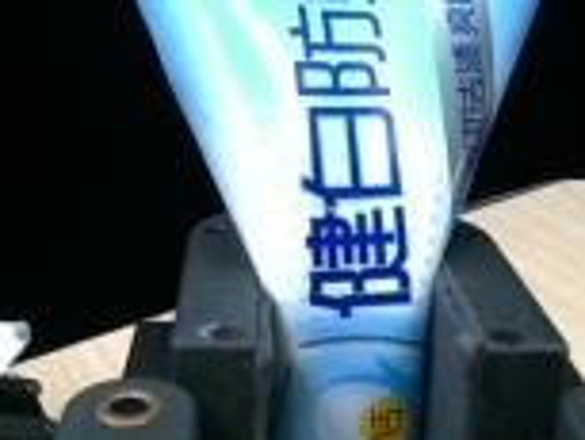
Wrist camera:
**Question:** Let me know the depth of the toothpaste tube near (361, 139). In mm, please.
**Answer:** Its depth is about 86mm.

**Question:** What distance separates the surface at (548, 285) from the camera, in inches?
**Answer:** The surface at (548, 285) sits about 20.6in away.

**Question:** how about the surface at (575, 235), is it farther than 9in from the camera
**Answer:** Yes

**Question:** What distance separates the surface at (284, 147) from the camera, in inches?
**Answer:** About 3.4in from the camera.

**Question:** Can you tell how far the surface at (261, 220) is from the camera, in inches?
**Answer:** Roughly 3.3in.

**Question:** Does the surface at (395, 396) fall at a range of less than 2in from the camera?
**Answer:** No

